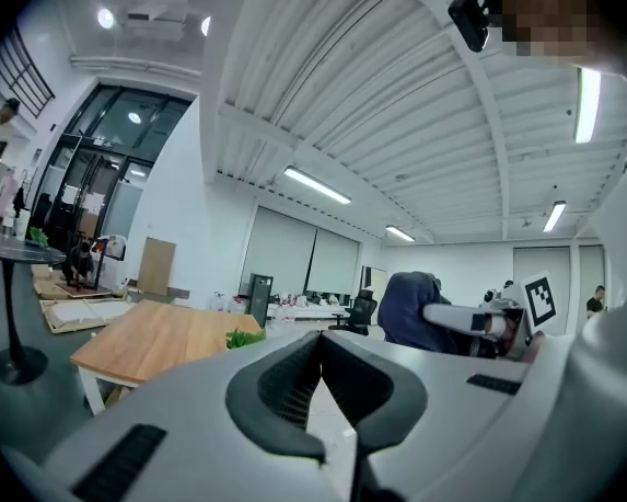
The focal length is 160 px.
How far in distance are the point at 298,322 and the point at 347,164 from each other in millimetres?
3696

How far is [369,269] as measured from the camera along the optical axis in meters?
5.31

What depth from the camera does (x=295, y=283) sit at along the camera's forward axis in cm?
443.6

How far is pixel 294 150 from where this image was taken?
1.96 meters

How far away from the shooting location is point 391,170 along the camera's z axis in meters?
2.25

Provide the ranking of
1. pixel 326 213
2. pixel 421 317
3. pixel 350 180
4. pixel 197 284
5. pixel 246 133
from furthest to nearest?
pixel 326 213
pixel 197 284
pixel 350 180
pixel 246 133
pixel 421 317

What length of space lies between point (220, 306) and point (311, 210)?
3.25 metres

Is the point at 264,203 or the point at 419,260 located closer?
the point at 264,203

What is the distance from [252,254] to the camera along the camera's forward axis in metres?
3.83

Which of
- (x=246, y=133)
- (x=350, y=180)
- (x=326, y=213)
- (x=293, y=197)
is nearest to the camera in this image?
(x=246, y=133)

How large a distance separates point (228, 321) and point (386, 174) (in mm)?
2865

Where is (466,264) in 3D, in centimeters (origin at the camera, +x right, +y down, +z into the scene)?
(429.4, 38.5, 359.7)

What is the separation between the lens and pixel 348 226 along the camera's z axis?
5.23 m

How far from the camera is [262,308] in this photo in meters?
3.18

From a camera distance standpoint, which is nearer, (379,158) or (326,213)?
(379,158)

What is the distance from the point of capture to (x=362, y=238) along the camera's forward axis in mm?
5560

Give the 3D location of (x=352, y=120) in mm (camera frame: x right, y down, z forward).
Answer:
(436, -1496, 1562)

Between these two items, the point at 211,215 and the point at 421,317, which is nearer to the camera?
the point at 421,317

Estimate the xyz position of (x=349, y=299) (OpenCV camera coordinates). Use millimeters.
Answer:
(1226, 1668, 5419)

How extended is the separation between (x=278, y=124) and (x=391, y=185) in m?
2.06

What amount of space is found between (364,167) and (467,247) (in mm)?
4045

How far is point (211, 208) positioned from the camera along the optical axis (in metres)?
3.26

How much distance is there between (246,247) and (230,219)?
0.72 metres
